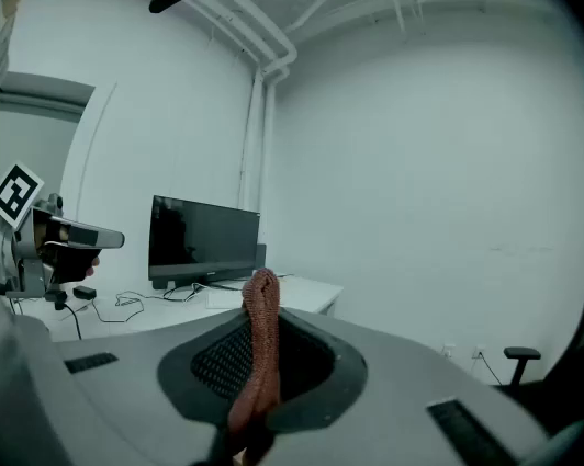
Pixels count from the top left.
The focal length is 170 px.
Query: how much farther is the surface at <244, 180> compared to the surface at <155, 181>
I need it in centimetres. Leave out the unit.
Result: 47.4
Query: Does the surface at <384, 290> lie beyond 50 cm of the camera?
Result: Yep
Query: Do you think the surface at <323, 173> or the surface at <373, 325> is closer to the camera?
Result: surface at <373, 325>
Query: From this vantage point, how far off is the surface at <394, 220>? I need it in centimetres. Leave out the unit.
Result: 103.3
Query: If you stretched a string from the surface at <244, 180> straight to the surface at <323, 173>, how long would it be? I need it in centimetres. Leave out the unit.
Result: 62.4
